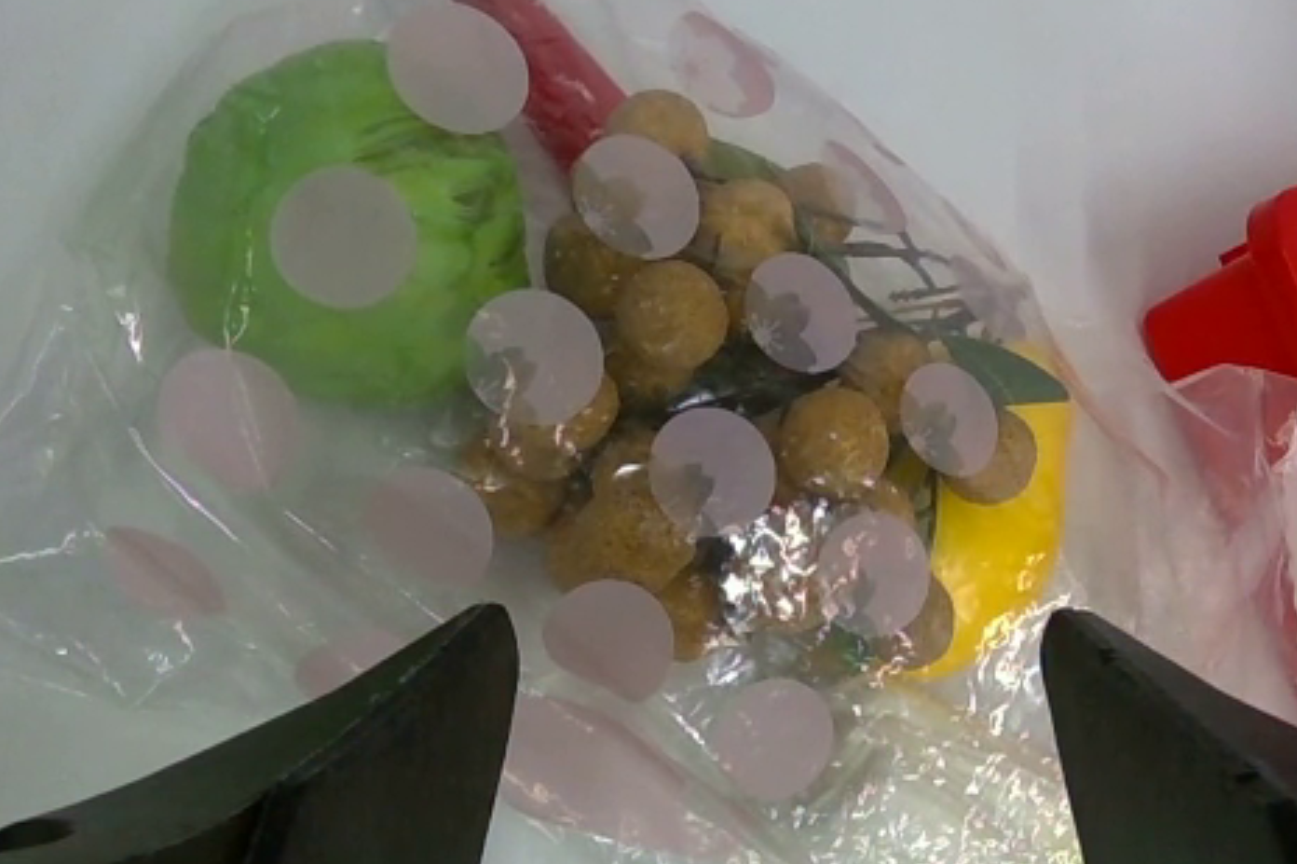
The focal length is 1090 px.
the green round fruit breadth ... 67 millimetres.
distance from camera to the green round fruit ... 204 millimetres.
